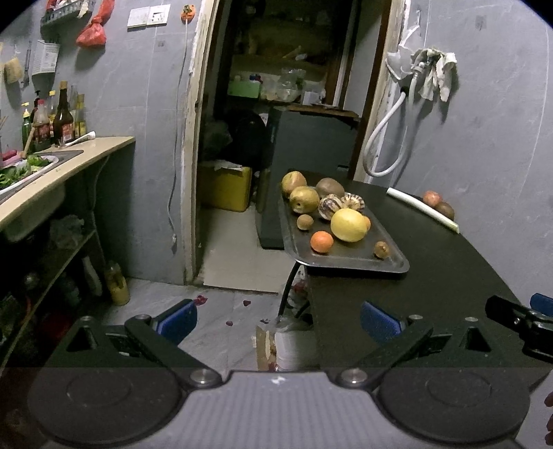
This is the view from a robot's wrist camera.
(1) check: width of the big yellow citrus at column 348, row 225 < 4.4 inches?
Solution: yep
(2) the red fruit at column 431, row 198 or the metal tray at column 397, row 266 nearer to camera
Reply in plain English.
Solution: Between the red fruit at column 431, row 198 and the metal tray at column 397, row 266, the one closer to the camera is the metal tray.
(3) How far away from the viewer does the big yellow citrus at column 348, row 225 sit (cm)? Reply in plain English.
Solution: The z-distance from the camera to the big yellow citrus at column 348, row 225 is 40.4 centimeters.
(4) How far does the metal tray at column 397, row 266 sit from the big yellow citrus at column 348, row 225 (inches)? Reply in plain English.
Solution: The big yellow citrus at column 348, row 225 and the metal tray at column 397, row 266 sit about 4.1 inches from each other.
